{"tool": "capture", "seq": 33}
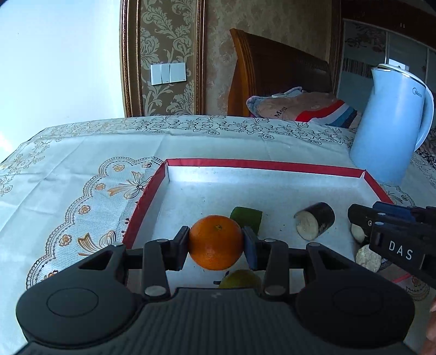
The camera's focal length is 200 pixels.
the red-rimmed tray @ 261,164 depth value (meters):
0.273
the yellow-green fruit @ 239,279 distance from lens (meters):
0.135
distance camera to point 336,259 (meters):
0.074
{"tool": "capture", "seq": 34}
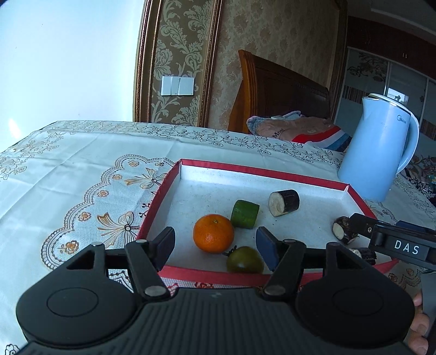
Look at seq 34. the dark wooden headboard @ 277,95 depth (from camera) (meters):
1.345
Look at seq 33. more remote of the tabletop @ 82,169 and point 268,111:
point 268,111
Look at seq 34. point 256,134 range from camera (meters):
1.128
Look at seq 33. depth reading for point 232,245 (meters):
0.129
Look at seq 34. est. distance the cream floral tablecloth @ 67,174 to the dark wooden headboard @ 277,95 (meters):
1.411
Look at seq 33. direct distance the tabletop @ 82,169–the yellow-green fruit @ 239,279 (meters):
0.317
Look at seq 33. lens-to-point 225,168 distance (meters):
0.273
